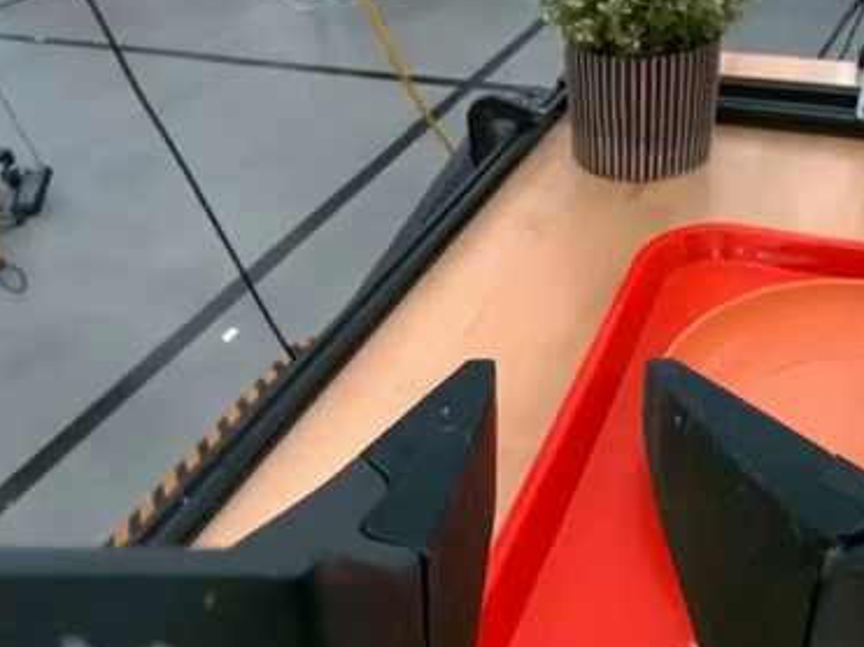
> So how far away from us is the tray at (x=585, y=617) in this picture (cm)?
36.1 cm
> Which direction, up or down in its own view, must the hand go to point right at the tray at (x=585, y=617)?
down
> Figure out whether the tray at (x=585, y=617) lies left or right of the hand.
right
